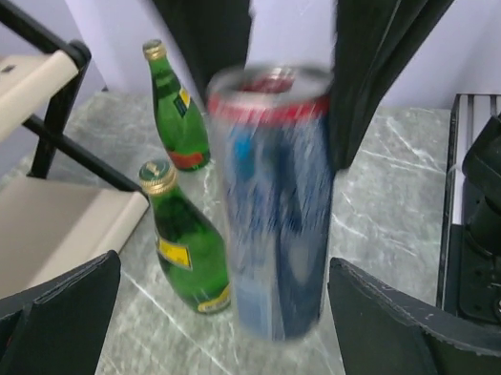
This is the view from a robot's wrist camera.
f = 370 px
Along the approach axis only, how far from the fingertips to the bottle near [179, 123]?

34.6 cm.

Do we move right or left to line up with the bottle near [179, 123]?

Left.

distance left right from fingers to the blue can near [267, 111]?

1.6 cm to the right.

The blue can near [267, 111] — depth?

12.5 cm.

